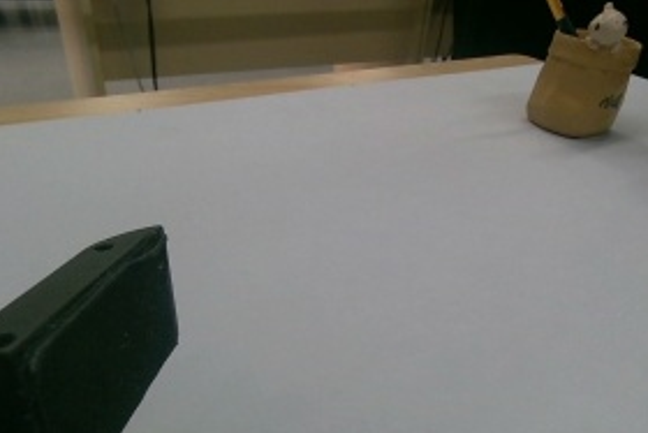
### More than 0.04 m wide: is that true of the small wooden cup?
Yes

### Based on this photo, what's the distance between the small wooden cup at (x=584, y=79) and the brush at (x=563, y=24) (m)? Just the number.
0.049

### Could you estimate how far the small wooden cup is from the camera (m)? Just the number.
0.410

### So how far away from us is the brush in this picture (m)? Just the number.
0.412

